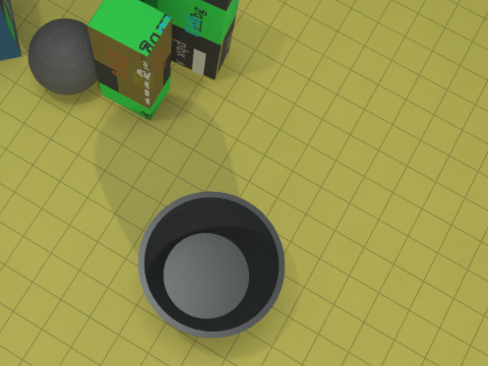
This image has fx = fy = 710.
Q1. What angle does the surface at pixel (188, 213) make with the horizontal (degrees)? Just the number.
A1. 79

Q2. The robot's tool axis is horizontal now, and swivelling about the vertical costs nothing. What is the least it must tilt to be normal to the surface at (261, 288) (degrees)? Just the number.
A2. 14

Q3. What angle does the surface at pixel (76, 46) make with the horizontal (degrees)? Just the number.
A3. 24

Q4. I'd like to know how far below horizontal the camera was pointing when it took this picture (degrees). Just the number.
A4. 73

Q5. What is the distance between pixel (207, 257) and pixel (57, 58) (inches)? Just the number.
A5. 5

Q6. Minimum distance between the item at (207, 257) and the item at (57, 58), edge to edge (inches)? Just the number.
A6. 3

